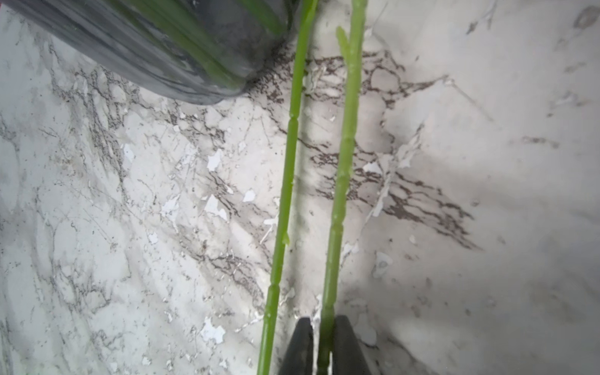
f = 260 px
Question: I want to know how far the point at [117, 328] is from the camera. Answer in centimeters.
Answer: Roughly 17.5 centimeters

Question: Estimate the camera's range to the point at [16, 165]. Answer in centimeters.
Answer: Roughly 27.5 centimeters

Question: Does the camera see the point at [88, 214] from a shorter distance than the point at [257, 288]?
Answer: No

